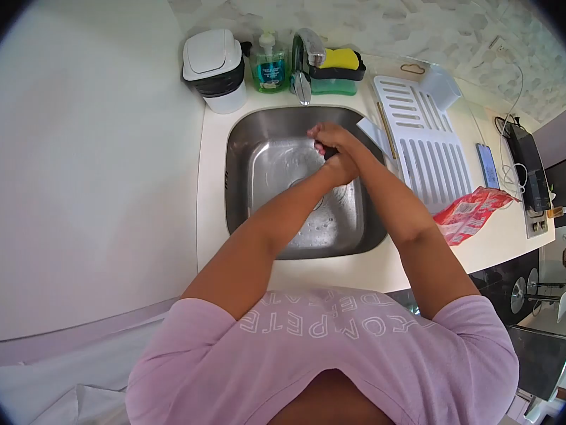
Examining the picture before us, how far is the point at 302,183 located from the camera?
38.0 cm

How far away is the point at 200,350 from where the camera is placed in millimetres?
142

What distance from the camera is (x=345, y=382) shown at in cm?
11.8

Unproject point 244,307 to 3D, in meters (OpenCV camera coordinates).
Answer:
(-0.040, 0.100, 0.212)

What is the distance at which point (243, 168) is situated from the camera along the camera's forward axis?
0.652 metres

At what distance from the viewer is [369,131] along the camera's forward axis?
48.1 cm

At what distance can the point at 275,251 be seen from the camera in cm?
31.0

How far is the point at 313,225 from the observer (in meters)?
0.661

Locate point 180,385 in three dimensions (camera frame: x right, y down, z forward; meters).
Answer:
(-0.076, 0.126, 0.109)

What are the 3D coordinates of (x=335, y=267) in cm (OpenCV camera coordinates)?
(11.0, 11.2, 43.1)

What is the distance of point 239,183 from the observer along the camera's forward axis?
65.3 cm

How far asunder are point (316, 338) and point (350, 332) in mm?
34

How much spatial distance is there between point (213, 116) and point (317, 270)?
0.459m

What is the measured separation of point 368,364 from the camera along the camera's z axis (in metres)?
0.135
